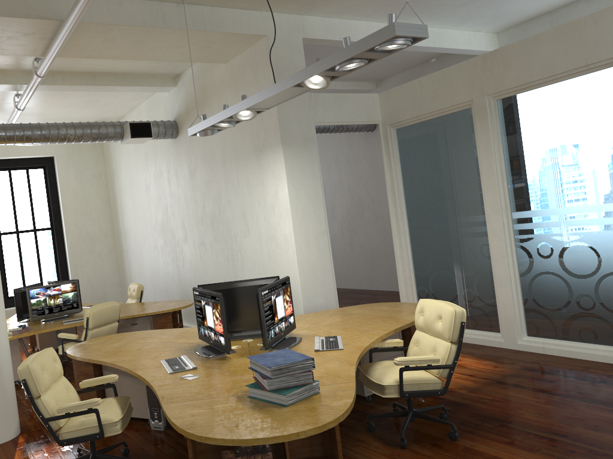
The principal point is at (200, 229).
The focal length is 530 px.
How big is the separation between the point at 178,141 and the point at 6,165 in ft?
15.7

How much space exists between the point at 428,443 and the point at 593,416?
1.34 meters

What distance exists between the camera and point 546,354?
229 inches

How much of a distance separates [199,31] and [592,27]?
3950 mm

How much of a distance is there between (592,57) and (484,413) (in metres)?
3.55

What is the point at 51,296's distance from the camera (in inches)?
319

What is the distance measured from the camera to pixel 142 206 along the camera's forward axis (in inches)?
431

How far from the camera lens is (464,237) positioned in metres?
6.60

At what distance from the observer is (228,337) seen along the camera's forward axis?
174 inches

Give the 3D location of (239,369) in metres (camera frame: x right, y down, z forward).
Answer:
(0.30, 1.07, 4.03)

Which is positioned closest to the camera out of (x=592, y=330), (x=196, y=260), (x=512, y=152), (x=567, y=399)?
(x=567, y=399)

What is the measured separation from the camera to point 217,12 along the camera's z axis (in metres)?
6.30

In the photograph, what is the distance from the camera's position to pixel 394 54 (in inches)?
365

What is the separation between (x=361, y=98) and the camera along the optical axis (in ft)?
23.9

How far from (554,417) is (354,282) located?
27.0ft

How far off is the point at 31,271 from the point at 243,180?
556 inches

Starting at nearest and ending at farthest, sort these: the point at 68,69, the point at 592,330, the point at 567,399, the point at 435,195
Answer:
the point at 567,399 < the point at 592,330 < the point at 435,195 < the point at 68,69

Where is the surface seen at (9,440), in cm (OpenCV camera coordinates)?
(-189, 209, 525)

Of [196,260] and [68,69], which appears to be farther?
[196,260]

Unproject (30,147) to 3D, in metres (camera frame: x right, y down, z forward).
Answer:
(-3.84, -1.86, 11.97)

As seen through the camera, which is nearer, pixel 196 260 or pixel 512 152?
pixel 512 152

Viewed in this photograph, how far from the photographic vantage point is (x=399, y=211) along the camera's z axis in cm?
738

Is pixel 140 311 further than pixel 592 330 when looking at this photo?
Yes
